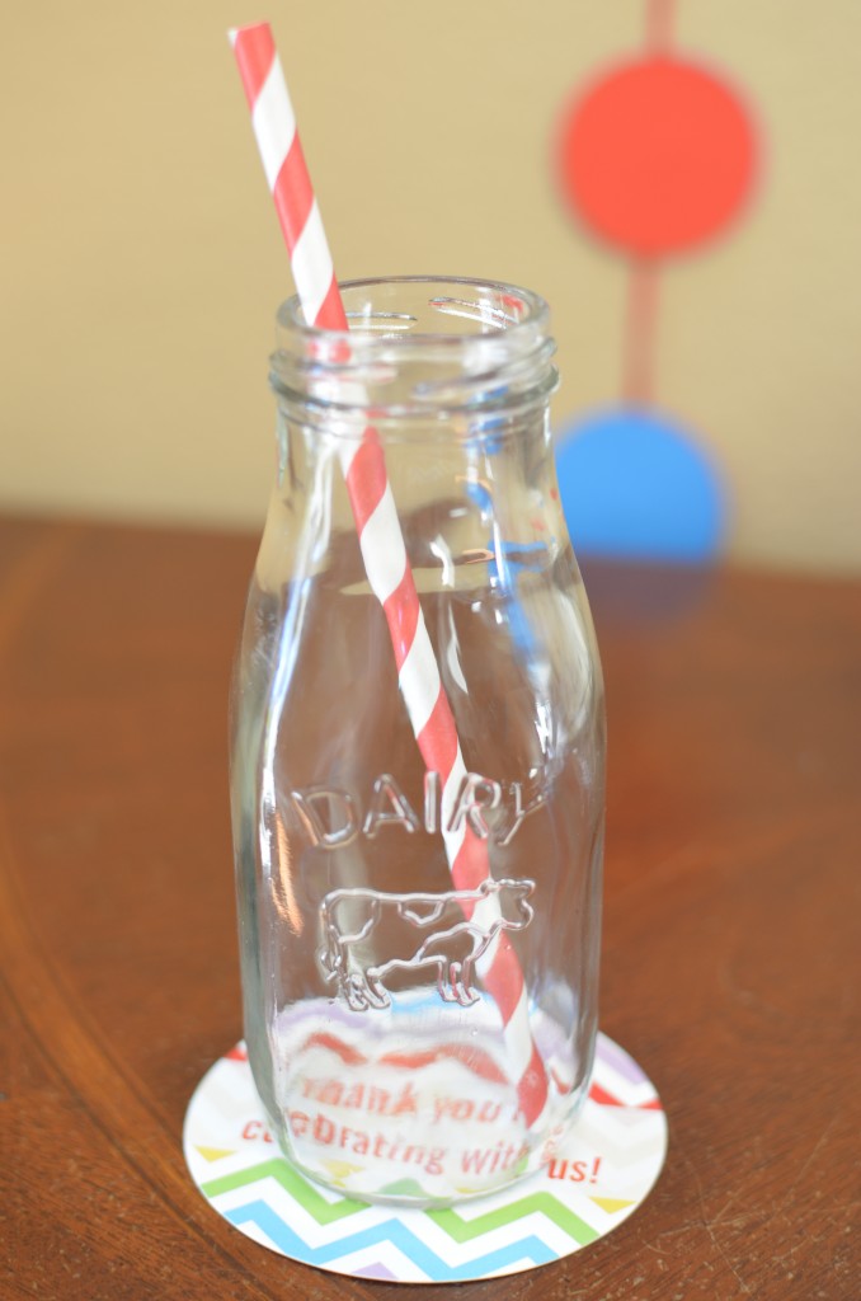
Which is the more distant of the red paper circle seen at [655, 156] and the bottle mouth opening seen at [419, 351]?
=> The red paper circle
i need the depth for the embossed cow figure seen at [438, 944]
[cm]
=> Approximately 40.9 cm
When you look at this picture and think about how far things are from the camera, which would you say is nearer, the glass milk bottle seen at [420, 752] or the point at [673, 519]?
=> The glass milk bottle seen at [420, 752]
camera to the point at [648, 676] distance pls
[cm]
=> Approximately 57.9 cm
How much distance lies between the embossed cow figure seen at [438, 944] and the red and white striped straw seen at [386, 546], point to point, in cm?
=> Approximately 7.6 cm
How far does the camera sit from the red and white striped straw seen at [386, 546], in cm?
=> Approximately 37.3 cm
